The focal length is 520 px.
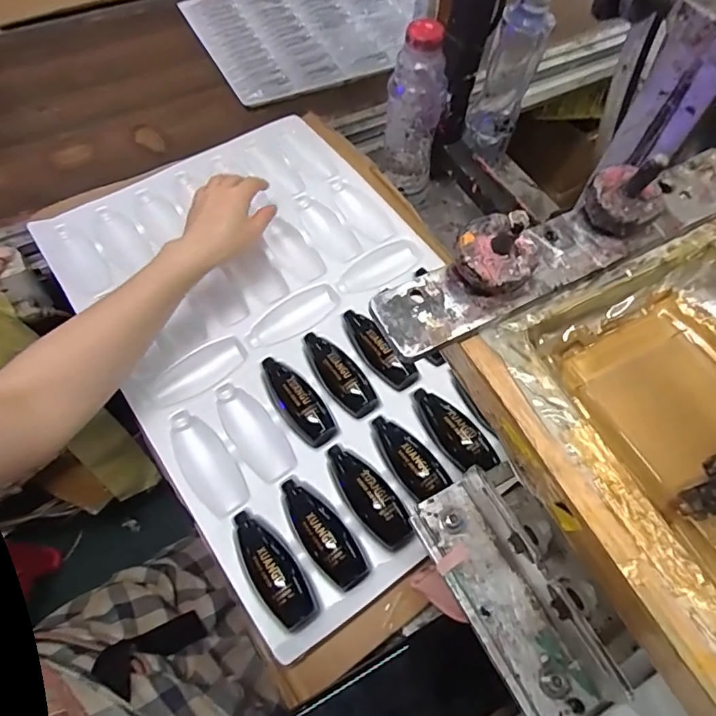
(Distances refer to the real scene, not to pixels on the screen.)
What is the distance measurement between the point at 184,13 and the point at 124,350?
83.5cm

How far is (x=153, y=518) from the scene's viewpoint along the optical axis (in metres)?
1.346

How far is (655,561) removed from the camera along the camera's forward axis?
0.554ft

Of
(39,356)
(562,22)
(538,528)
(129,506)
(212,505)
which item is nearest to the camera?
(538,528)

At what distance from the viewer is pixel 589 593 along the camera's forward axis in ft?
0.920

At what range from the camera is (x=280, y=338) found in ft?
1.798

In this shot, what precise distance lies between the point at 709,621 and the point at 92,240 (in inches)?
25.66

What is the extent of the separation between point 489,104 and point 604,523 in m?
0.567

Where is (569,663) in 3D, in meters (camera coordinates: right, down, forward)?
(0.120, 0.173, 0.293)

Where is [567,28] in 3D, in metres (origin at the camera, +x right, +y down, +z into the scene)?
(0.434, -0.681, 1.069)

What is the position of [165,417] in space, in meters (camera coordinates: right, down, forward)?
(-0.187, 0.058, 0.502)

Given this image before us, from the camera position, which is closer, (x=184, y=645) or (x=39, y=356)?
(x=39, y=356)

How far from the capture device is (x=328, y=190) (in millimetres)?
652

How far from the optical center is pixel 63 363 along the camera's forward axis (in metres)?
0.412

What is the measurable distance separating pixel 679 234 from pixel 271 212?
1.415 ft

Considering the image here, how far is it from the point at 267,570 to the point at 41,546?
1104 millimetres

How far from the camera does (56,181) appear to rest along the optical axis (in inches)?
30.53

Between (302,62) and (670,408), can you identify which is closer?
(670,408)

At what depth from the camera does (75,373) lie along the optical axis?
1.373 ft

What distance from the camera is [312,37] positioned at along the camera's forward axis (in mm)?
926

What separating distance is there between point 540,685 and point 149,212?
2.011 feet

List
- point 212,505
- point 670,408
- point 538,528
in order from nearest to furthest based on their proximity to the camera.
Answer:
point 670,408
point 538,528
point 212,505

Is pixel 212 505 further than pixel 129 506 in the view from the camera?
No
